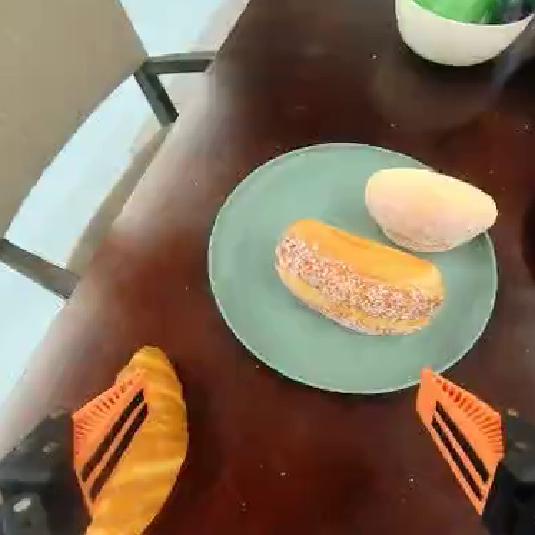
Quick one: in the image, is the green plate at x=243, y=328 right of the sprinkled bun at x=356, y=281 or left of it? Left.
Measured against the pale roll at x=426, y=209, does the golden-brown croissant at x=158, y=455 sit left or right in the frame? Left.
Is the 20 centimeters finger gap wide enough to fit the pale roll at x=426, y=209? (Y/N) Y.
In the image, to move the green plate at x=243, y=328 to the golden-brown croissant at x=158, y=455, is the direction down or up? Down.
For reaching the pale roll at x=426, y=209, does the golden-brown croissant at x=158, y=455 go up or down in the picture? Up.
